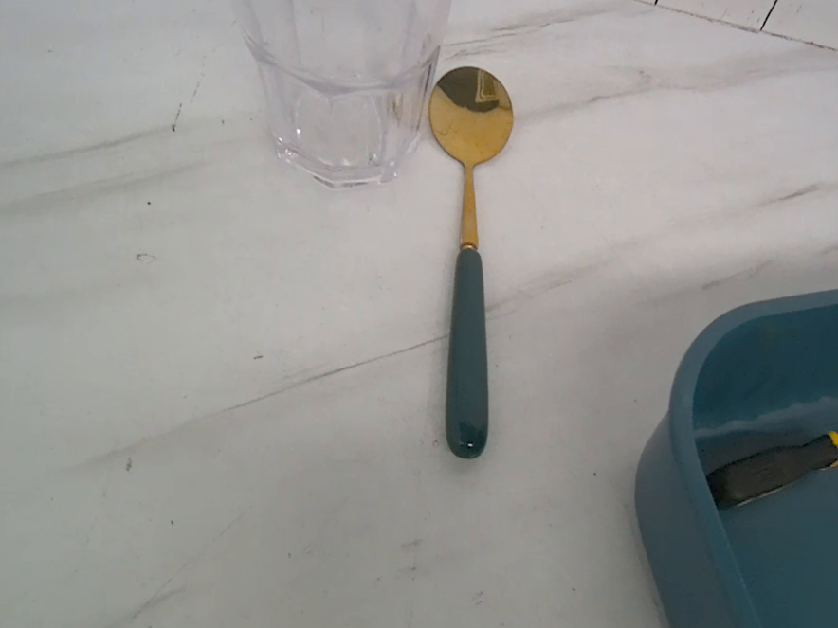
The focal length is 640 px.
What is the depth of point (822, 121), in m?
0.375
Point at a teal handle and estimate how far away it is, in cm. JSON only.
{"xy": [466, 355], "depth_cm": 23.8}
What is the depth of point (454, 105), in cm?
28.8
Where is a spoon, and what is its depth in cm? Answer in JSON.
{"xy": [473, 115], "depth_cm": 28.9}
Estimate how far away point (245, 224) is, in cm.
25.5
